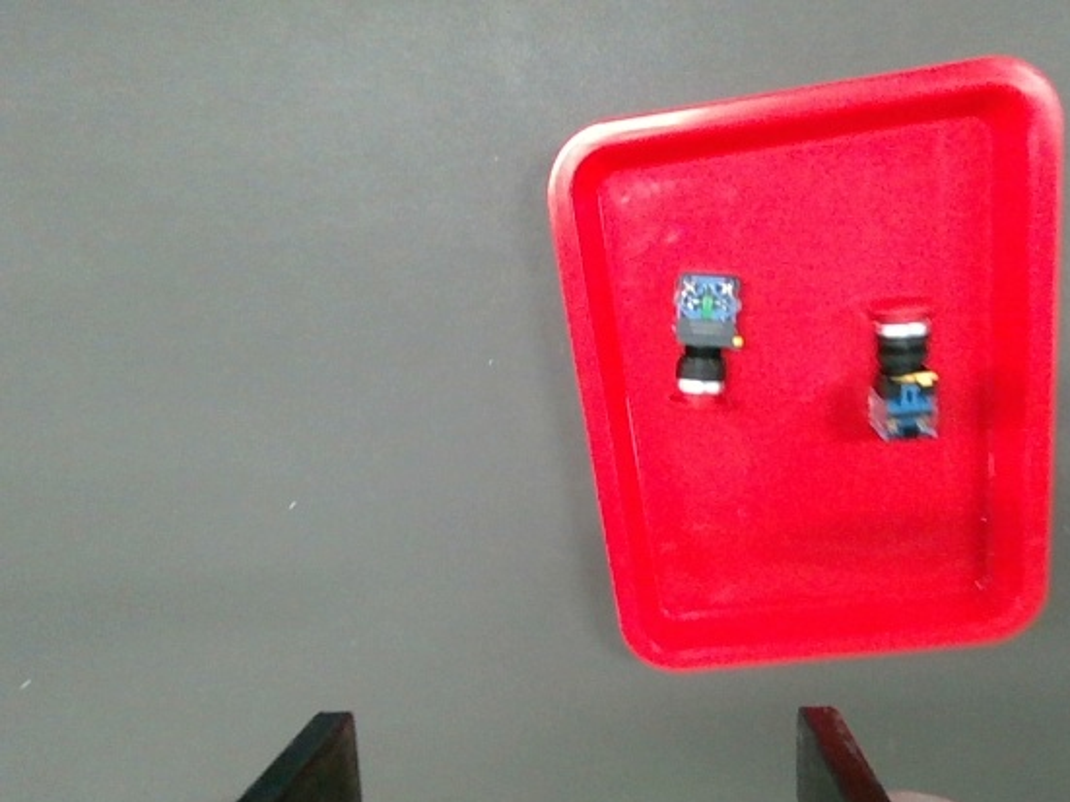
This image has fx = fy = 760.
the red tray how wide
Use mm. 262 millimeters
